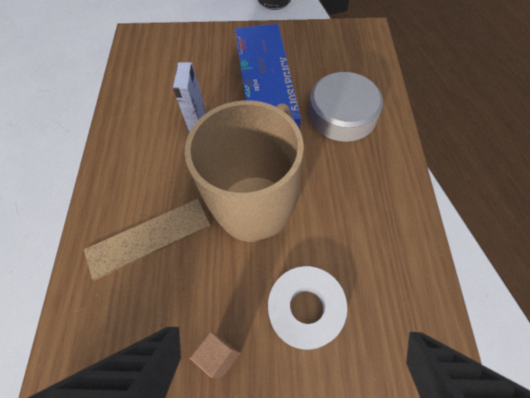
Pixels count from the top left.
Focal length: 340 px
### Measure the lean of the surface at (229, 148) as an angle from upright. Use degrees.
2

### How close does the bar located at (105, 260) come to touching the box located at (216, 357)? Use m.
0.11

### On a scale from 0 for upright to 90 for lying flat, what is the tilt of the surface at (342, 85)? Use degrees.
90

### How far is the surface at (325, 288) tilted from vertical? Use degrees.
90

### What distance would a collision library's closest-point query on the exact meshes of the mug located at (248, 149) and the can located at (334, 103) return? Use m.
0.05

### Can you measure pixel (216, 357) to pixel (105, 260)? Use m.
0.16

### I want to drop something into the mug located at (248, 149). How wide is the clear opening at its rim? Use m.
0.08

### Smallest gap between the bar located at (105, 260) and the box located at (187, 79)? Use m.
0.07

